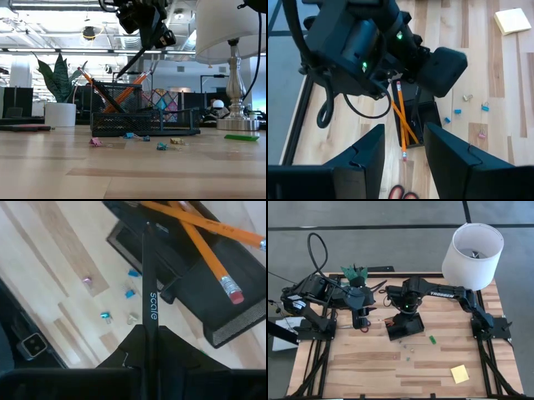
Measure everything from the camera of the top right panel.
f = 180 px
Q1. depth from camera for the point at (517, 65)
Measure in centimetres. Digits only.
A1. 51.1

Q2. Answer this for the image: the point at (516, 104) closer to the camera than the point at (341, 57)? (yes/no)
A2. No.

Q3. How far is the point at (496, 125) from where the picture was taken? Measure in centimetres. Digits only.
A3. 46.9

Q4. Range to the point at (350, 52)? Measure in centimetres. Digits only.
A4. 15.1

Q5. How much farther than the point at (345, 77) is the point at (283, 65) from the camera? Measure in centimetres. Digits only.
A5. 154.7

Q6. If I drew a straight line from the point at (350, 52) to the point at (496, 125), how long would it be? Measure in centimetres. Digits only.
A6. 43.9

